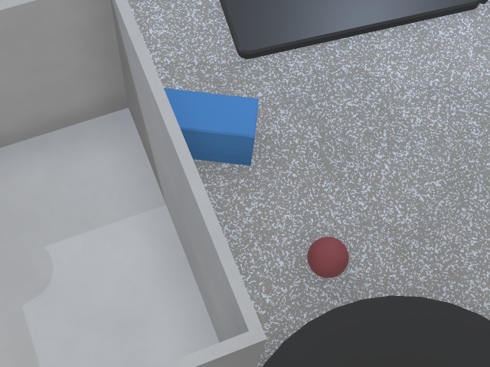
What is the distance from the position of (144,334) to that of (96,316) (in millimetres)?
39

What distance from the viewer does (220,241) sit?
434mm

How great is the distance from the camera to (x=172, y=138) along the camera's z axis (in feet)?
1.50

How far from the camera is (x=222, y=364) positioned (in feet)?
1.41

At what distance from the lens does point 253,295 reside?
1.959 feet

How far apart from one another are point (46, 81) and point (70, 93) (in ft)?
0.10

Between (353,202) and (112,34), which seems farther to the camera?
(353,202)

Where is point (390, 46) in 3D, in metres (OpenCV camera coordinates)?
(0.130, -0.123, 0.697)

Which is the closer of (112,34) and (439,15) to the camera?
(112,34)

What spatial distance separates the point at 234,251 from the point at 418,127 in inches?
7.66

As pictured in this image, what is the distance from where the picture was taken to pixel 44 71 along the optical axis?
56.3 cm

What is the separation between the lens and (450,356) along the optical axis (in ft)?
1.89

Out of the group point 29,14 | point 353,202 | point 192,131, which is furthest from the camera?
point 353,202

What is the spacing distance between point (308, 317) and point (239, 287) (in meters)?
0.18

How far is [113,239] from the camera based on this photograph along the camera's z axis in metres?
0.61

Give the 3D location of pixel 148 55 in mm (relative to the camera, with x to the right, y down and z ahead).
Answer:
(-59, -79, 480)

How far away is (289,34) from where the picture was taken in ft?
2.24
